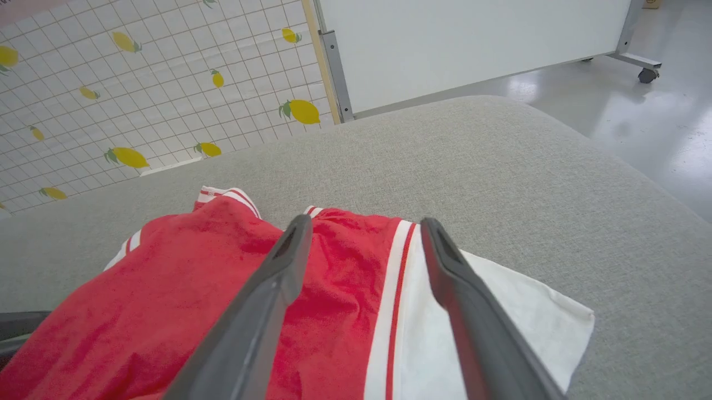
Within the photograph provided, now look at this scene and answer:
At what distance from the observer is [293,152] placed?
365 millimetres

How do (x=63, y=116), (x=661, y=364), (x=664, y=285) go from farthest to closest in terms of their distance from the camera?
1. (x=63, y=116)
2. (x=664, y=285)
3. (x=661, y=364)

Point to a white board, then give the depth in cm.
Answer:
(473,44), 97.4 cm

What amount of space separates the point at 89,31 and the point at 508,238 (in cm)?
101.2

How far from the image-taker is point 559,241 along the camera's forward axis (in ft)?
0.647

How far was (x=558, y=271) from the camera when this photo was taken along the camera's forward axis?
18.0 cm

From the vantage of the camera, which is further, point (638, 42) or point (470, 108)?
point (638, 42)

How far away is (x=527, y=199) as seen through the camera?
0.759ft

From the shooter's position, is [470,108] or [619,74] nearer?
[470,108]

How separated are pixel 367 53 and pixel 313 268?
0.938 m

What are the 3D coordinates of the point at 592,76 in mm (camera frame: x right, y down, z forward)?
(959, -502, 1094)

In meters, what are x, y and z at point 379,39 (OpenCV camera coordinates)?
(0.076, -0.539, 0.921)

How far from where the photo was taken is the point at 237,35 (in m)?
0.713

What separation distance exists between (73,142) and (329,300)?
111.0 cm

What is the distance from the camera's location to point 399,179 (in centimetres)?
27.4

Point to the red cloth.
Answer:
[166,305]

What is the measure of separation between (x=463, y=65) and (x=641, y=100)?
0.619 metres

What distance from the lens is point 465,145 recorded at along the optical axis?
0.998ft

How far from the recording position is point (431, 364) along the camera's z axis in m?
0.149
